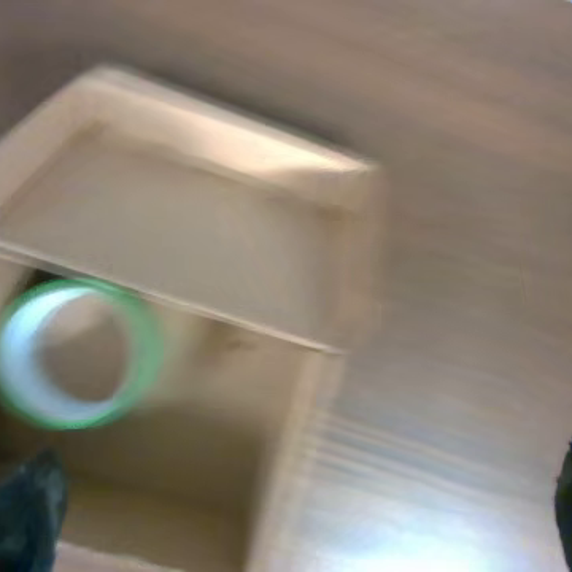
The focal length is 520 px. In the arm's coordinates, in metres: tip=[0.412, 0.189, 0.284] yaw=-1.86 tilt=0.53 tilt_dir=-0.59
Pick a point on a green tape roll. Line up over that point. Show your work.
Green tape roll: at (32, 396)
Where the gripper would land: (246, 360)
Error right in the picture ≈ -0.141 m
Error up in the picture ≈ -0.021 m
Picture right, in the arm's axes = (cos(yaw), sin(yaw)) = (cos(-1.86), sin(-1.86)) = (-0.285, -0.958)
Picture up, in the arm's axes = (-sin(yaw), cos(yaw)) = (0.958, -0.285)
Move = error right · picture right + error up · picture up = -0.141 · (-0.285, -0.958) + (-0.021) · (0.958, -0.285) = (0.020, 0.141) m
Goal = tip + move = (0.412, 0.189) + (0.020, 0.141) = (0.432, 0.330) m
Length of the move = √(0.020² + 0.141²) = 0.142 m
Lined up already (within 0.02 m)? 0.142 ≥ 0.02, so no
